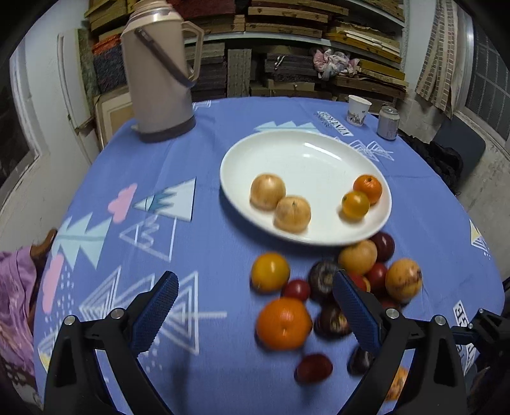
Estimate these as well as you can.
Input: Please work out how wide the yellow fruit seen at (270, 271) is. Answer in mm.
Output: Around 38 millimeters.
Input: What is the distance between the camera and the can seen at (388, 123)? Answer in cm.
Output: Around 40.9 centimeters.
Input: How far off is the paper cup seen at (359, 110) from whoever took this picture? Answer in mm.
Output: Around 449 millimeters.
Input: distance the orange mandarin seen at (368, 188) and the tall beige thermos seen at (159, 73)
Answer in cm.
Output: Around 44.5 centimeters.
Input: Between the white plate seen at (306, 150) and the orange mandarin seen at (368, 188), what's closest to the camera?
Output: The orange mandarin.
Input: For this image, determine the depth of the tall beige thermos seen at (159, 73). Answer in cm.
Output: Around 29.1 centimeters.
